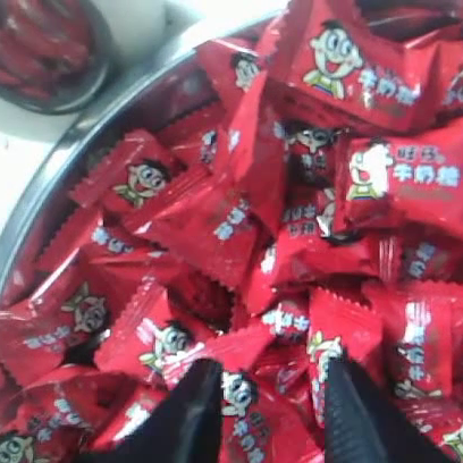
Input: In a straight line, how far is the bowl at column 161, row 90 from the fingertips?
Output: about 92 mm
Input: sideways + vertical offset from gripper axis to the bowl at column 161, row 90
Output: 31 mm left and 59 mm up
